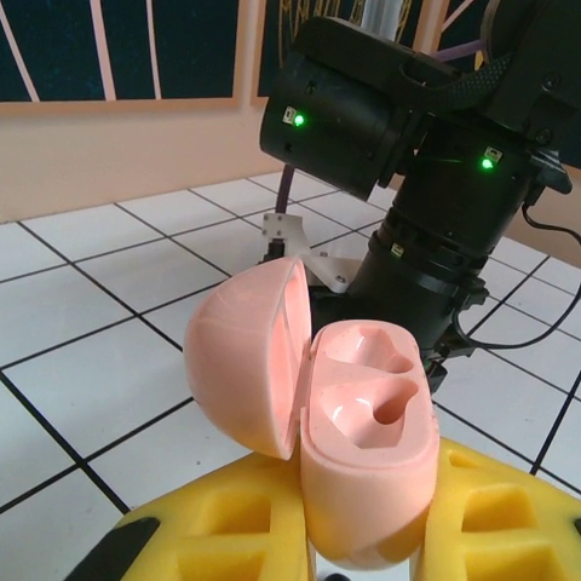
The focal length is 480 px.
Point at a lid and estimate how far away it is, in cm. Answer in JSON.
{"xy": [248, 335], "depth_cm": 6.2}
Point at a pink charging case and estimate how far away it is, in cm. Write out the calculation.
Position in the image: (347, 390)
Edge pixels: (230, 280), (425, 517)
Size in the image = sqrt((425 - 230)^2 + (517 - 280)^2) = 307 px
Real size: about 4.5 cm
Distance = focal length * real size / size in the image = 480 * 4.5 / 307 = 7.0 cm
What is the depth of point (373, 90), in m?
0.207
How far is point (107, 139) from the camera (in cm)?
50.1
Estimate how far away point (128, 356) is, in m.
0.337
